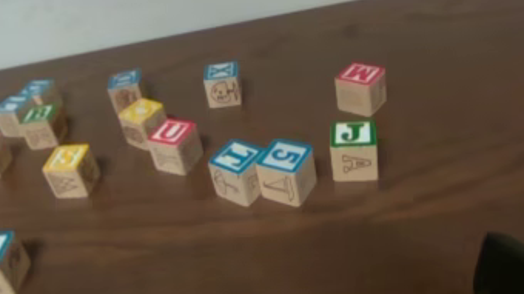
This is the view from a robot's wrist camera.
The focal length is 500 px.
Can the hand, opened 20 mm, get around the butterfly cube @ (235, 160)?
A) No
B) Yes
A
In the actual world, the butterfly cube @ (235, 160) is how far from the yellow-faced cube @ (142, 117)?
A) 108 mm
B) 172 mm
A
